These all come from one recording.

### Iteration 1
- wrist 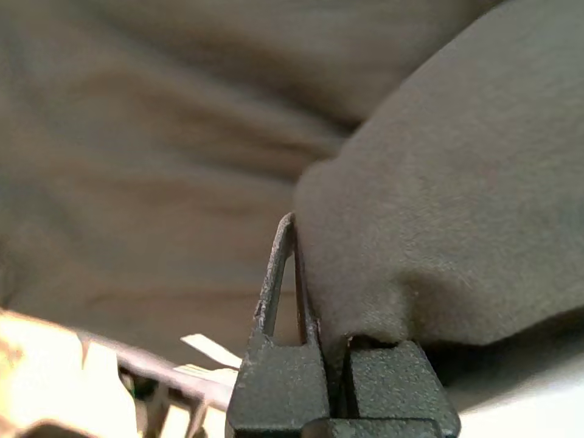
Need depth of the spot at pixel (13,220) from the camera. 28.9 cm
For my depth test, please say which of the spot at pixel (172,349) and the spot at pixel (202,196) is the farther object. the spot at pixel (172,349)
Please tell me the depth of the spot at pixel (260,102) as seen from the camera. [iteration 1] 20.7 cm
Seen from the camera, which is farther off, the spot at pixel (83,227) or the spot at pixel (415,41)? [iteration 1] the spot at pixel (83,227)

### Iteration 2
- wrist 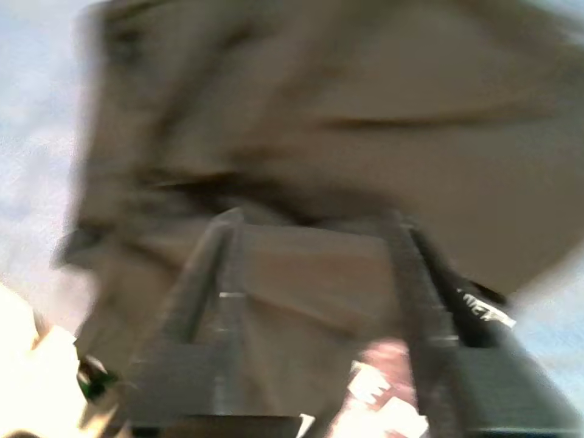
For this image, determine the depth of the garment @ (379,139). 14.7 cm
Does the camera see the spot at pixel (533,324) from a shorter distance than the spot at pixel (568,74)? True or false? false

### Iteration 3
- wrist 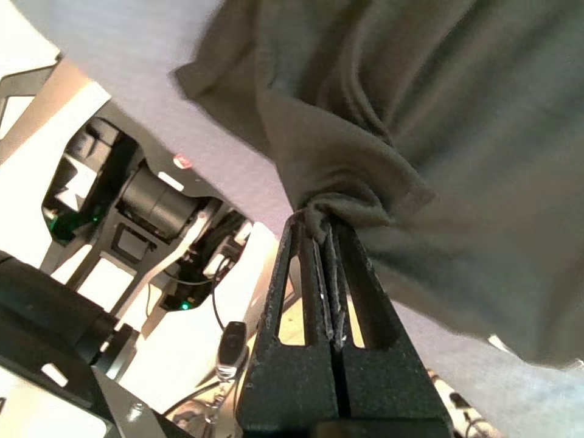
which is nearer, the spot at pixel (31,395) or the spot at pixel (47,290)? the spot at pixel (31,395)
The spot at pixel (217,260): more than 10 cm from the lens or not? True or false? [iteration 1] true

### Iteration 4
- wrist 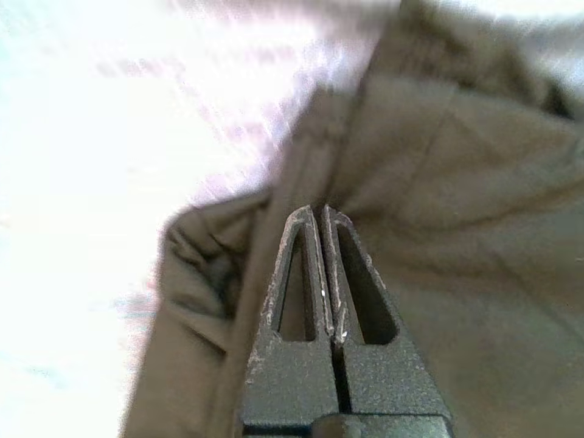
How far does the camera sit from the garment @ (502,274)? 13.9 cm
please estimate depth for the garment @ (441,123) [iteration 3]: 15.3 cm

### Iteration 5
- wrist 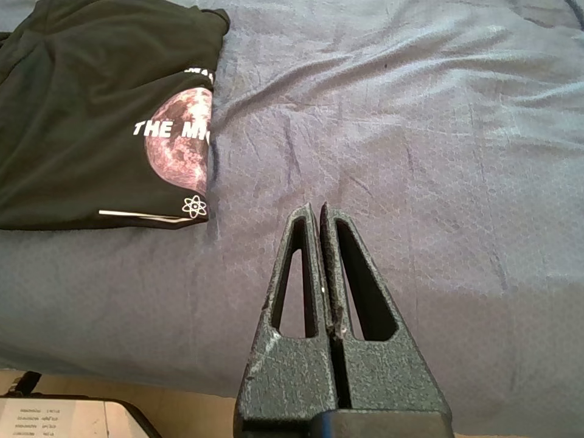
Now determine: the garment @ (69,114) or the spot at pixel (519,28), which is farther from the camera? the spot at pixel (519,28)
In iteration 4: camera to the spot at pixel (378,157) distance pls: 14.0 cm
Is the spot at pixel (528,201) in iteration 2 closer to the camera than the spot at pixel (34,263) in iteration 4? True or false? true
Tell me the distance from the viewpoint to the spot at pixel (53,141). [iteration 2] 25.6 cm
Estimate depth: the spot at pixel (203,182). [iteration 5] 34.3 cm
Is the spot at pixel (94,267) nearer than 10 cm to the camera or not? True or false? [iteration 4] false
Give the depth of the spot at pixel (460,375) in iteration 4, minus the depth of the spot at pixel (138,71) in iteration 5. -27.7 cm
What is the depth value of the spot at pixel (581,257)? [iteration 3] 17.7 cm
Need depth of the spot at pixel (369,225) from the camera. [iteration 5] 33.8 cm
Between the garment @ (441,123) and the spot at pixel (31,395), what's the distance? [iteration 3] 32.9 cm
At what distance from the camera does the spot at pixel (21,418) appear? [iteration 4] 15.2 cm
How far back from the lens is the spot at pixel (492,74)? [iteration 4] 14.4 cm
